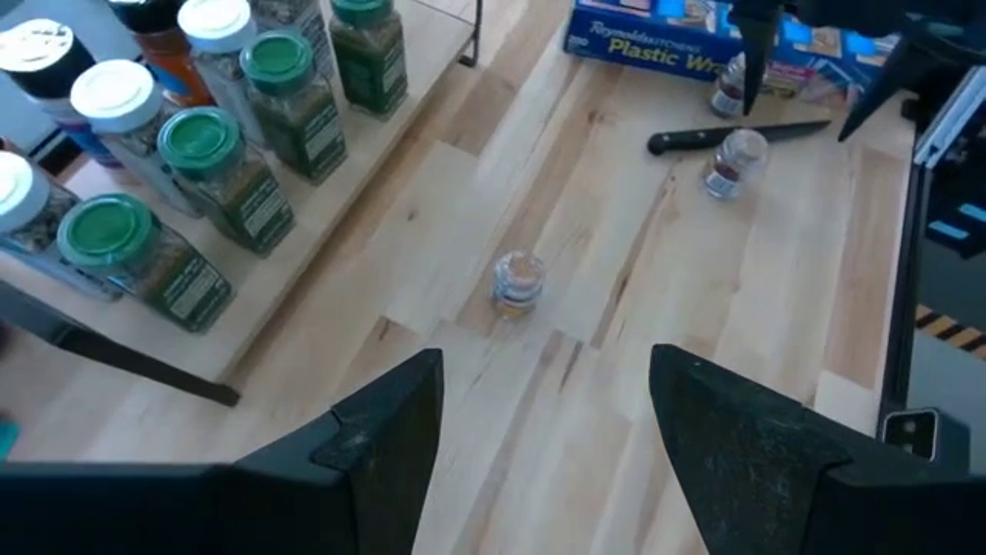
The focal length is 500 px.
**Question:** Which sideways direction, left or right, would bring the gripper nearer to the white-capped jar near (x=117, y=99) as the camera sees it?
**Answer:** Left

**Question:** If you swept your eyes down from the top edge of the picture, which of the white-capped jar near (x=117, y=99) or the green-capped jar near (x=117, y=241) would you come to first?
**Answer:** The white-capped jar

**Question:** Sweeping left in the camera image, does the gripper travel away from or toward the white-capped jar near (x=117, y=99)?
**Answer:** Toward

